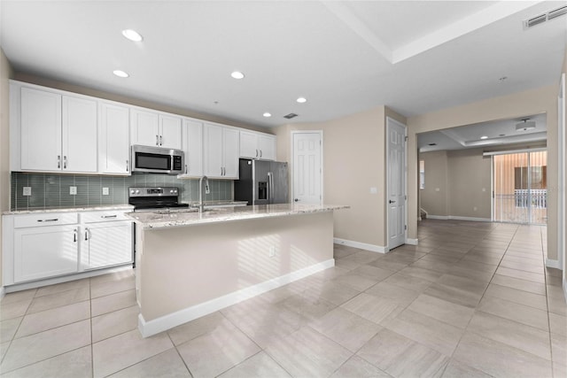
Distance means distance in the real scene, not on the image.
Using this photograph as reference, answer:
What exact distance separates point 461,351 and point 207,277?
2010mm

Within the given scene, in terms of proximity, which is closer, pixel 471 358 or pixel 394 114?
pixel 471 358

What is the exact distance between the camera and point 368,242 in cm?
431

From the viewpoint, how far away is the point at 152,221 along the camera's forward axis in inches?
66.4

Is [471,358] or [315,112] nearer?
[471,358]

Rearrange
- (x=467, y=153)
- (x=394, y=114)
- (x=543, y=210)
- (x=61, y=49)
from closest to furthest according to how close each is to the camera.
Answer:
(x=61, y=49) < (x=394, y=114) < (x=543, y=210) < (x=467, y=153)

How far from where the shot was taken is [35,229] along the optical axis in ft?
8.70

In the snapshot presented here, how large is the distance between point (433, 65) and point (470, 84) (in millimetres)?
956

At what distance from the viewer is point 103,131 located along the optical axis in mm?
3248

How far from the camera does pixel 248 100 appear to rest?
379 cm

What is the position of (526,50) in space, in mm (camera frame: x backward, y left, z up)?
(-2422, -2470, 1413)

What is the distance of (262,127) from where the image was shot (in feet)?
17.9

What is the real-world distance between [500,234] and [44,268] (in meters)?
8.54

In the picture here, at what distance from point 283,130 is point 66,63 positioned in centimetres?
354

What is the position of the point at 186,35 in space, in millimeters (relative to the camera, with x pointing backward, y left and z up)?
(-2160, 879, 1389)

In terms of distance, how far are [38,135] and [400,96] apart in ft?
15.7

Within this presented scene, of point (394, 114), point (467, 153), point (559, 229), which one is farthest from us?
point (467, 153)

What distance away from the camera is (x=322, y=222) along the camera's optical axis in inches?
129

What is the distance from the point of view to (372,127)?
13.8 feet

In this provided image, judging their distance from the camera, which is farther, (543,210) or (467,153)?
(467,153)

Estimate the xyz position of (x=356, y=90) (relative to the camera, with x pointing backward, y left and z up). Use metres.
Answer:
(-3.41, -1.05, 1.41)

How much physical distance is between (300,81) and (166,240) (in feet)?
8.11

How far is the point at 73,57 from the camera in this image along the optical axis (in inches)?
99.8
